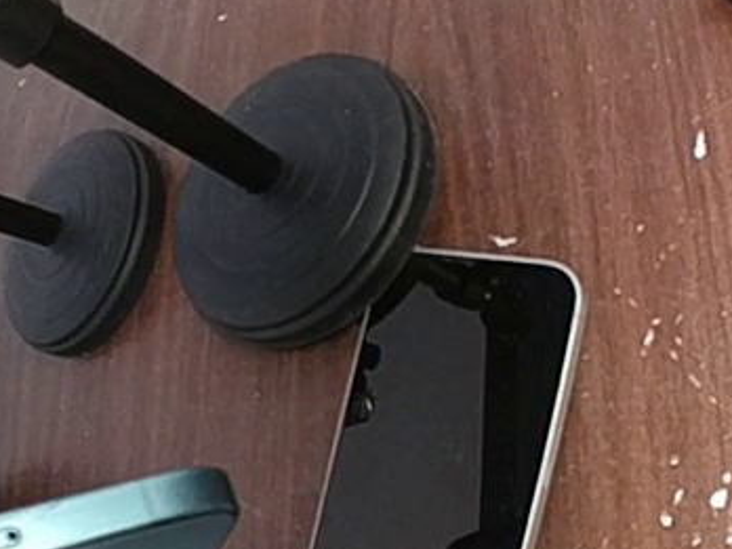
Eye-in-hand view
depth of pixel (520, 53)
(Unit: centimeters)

23.8 cm

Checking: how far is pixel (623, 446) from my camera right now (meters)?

0.183 m

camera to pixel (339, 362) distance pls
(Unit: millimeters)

238 mm

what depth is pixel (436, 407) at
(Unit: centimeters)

20.9 cm

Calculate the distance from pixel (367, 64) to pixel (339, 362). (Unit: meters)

0.105 m

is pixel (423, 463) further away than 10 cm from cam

yep

